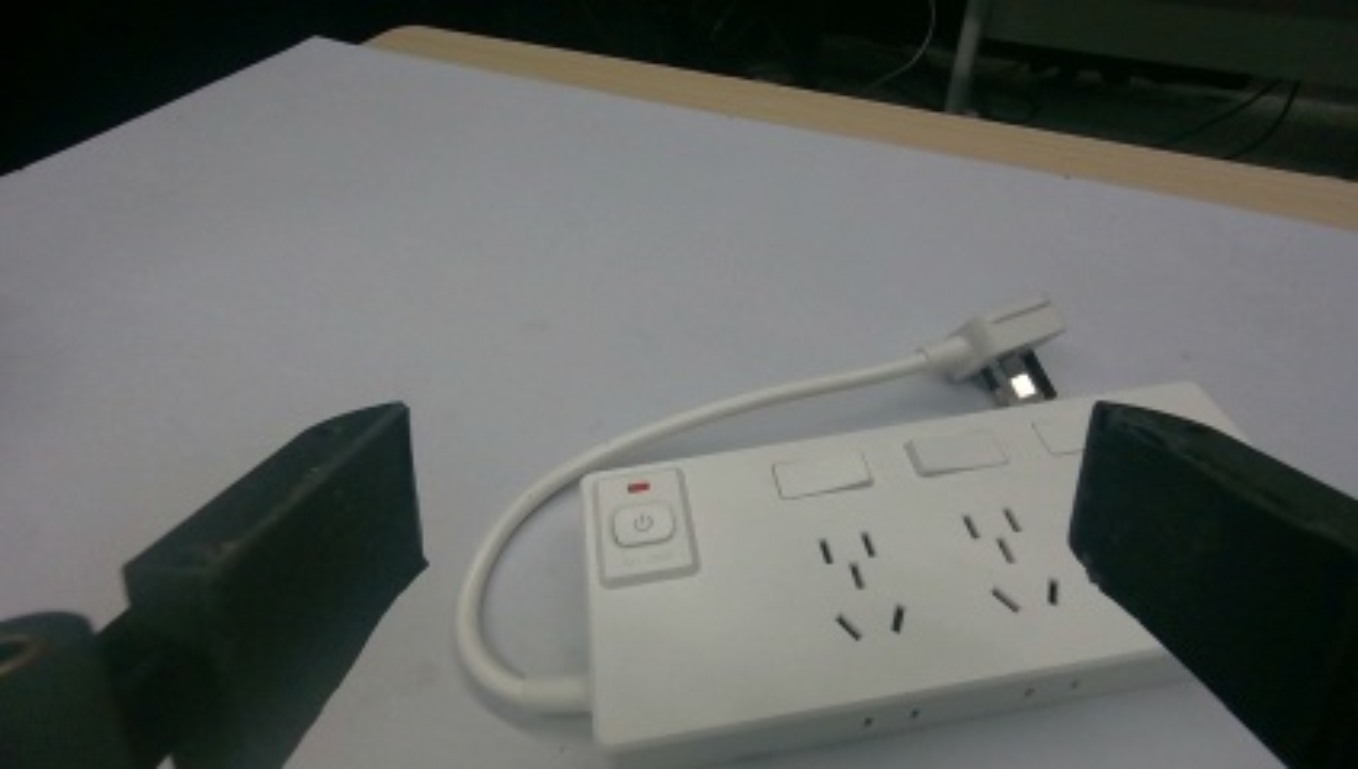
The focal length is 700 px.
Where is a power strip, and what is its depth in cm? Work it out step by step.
Position in the image: (840, 591)
Edges: (846, 437), (893, 728)
Apparent size = sqrt((893 - 846)**2 + (728 - 437)**2) = 295 px
Real size ~ 8.6 cm
Depth = focal length * real size / apparent size = 700 * 8.6 / 295 = 20.4 cm
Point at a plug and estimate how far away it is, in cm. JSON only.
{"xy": [988, 354], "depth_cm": 24.9}
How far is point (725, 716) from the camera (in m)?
0.174
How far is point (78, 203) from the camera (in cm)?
43.2
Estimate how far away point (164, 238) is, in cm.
39.5
